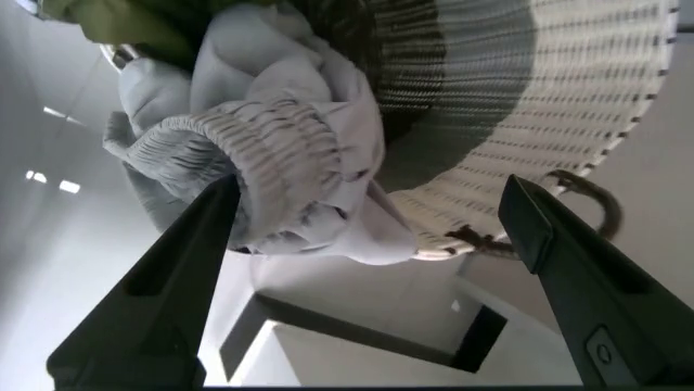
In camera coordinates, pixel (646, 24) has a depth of 38.0 centimetres.
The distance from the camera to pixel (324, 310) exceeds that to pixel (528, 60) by 34.6 centimetres.
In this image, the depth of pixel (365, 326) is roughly 90.7 centimetres.
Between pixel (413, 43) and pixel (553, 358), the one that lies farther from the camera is pixel (553, 358).
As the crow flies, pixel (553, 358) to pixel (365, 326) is 50.2 centimetres.
